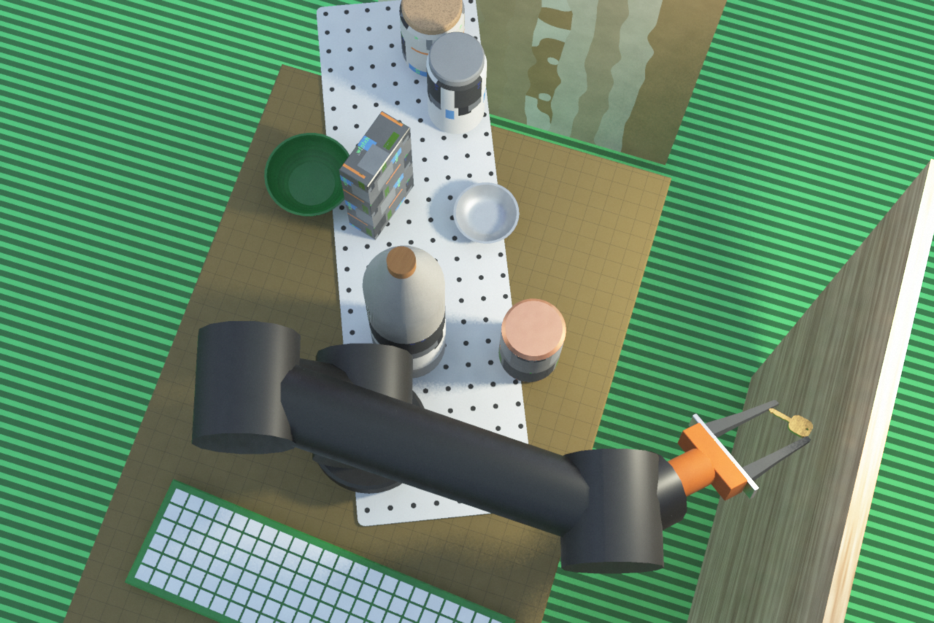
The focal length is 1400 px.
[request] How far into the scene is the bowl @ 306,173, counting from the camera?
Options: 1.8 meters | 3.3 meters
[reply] 1.8 meters
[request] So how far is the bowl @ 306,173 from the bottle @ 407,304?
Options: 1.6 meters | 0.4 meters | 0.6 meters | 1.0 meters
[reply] 0.4 meters
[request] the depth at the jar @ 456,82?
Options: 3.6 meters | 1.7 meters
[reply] 1.7 meters
